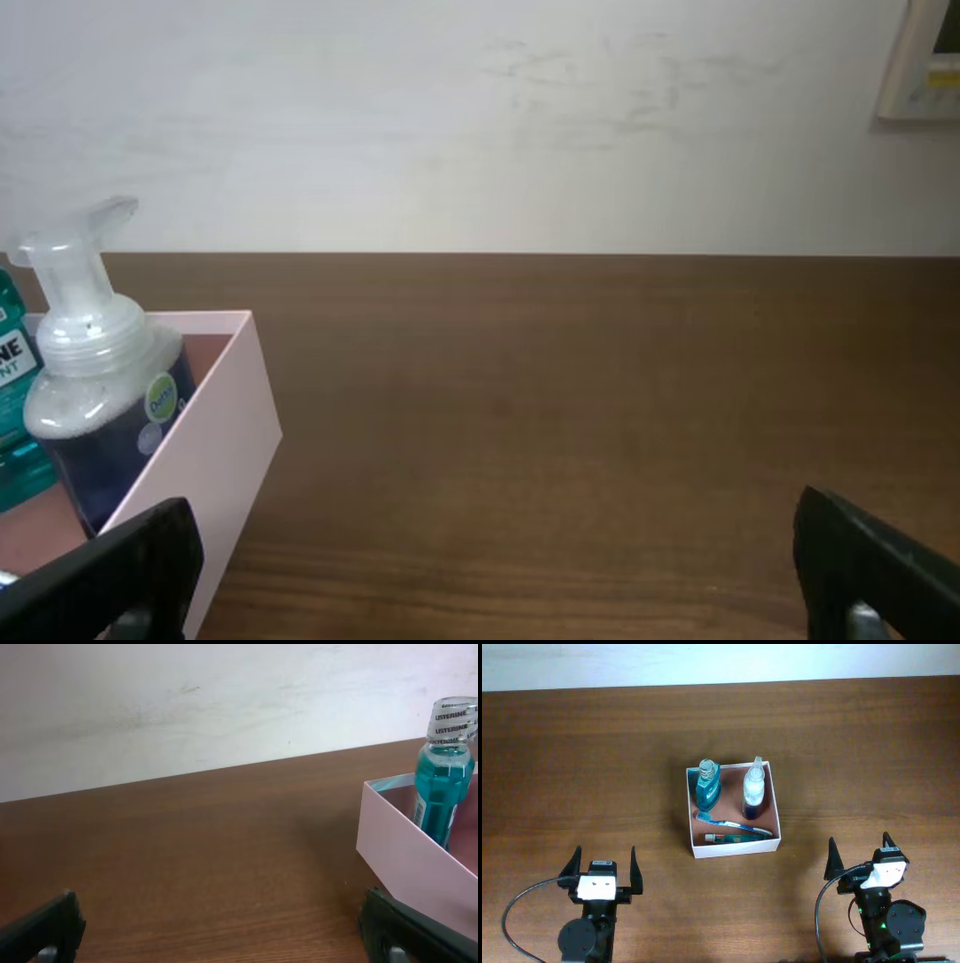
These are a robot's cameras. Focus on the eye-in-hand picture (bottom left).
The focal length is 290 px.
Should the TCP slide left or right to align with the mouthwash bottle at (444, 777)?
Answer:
right
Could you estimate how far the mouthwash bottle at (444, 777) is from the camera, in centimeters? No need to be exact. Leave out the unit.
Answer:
24
